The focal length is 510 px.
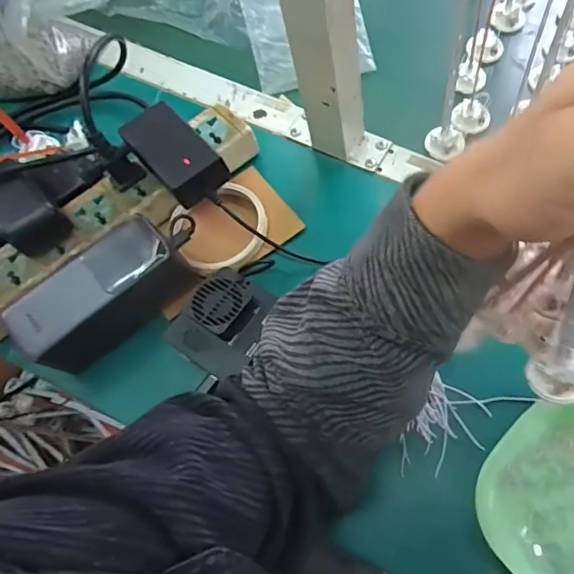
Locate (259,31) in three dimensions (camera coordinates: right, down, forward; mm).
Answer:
(-21, -267, 574)

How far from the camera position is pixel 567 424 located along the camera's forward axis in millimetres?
344

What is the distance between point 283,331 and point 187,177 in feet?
0.608

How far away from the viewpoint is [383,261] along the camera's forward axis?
228mm

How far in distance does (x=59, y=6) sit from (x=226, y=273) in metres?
0.334

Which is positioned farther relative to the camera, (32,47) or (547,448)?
(32,47)

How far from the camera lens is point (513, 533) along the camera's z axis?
31.6cm

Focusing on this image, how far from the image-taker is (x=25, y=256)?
477 mm

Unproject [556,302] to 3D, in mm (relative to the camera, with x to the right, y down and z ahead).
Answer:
(170, 10, 292)

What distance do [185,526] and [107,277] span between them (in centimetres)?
23.7

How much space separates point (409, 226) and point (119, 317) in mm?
298

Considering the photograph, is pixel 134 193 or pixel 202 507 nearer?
pixel 202 507

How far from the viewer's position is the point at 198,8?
2.084ft

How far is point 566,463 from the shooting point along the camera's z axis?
33.6 centimetres

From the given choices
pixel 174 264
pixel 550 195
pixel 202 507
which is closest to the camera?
pixel 550 195

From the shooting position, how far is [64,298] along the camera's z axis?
426 mm

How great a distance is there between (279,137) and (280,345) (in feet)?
0.979

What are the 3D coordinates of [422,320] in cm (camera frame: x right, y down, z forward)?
(6.6, 1.7, 23.1)

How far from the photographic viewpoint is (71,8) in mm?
568

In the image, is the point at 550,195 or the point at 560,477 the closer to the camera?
the point at 550,195

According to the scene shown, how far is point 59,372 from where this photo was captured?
453mm

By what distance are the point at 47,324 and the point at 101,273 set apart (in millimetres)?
53

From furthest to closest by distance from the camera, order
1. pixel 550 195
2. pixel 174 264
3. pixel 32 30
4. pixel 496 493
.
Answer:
pixel 32 30 > pixel 174 264 > pixel 496 493 > pixel 550 195
